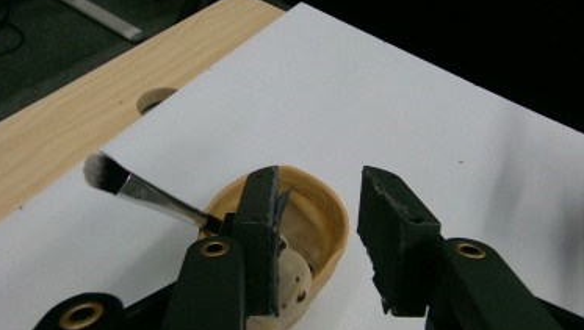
Of the cup @ (328, 213) and the spot at pixel (298, 255), the shallower in depth is the spot at pixel (298, 255).
In this photo, of the spot at pixel (25, 174) and the spot at pixel (246, 61), the one closer to the camera is the spot at pixel (25, 174).
Of the spot at pixel (478, 138) and the spot at pixel (210, 158), the one with the larger depth is the spot at pixel (478, 138).
The spot at pixel (93, 3) appears at a camera distance of fifty-nine inches.
The 3D distance between the spot at pixel (93, 3) and the cup @ (328, 213) comes to sixty-eight inches.
The distance between the lens and the spot at pixel (138, 169) is ten inches.
The spot at pixel (138, 169) and the spot at pixel (298, 255) are seven inches apart.
